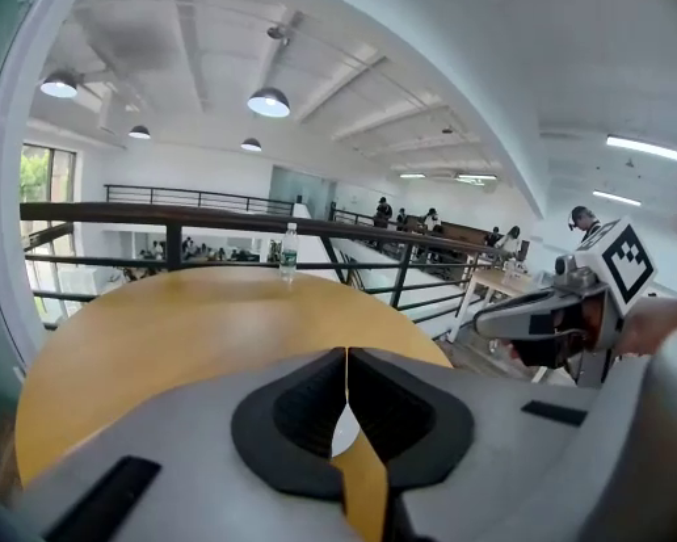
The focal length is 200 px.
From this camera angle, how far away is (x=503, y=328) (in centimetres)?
15.8

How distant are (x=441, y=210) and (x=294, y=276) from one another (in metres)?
6.87

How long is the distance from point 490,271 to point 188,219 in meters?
2.67

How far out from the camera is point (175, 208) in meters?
0.63

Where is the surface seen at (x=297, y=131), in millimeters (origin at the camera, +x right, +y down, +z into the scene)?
(-1381, -4507, 5458)

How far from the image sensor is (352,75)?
8.712 ft

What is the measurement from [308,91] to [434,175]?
4588mm

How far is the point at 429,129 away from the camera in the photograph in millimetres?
3987

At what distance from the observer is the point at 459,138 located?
12.138 ft

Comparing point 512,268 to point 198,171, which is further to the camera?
point 198,171

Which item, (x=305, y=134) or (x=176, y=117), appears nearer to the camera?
(x=176, y=117)

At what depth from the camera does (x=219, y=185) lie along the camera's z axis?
203.89 inches

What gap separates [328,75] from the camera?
2918 mm

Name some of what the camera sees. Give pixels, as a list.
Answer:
- distant people [383,210]
- plate [341,436]

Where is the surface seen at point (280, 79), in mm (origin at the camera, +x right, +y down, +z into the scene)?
(-1317, -4135, 3072)

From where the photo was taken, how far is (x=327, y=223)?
981 mm

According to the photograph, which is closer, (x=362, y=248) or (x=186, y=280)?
(x=186, y=280)

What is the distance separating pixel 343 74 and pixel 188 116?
14.926 feet
